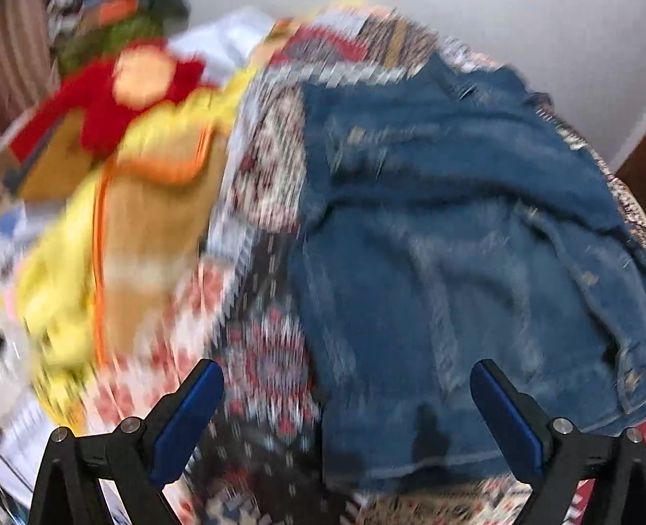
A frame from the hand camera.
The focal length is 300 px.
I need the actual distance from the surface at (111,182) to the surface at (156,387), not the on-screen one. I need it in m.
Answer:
0.166m.
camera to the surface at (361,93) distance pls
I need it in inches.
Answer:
13.6in.
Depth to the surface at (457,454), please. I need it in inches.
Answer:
4.9in.
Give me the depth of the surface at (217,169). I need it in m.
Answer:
0.251m.
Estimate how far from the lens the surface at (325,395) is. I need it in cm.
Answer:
16.4cm.
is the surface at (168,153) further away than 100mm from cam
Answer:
Yes.
